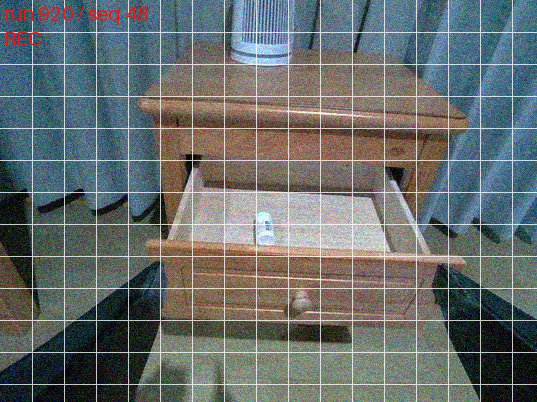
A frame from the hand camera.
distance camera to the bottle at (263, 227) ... 52.1 cm
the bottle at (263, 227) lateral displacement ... left by 1.5 cm
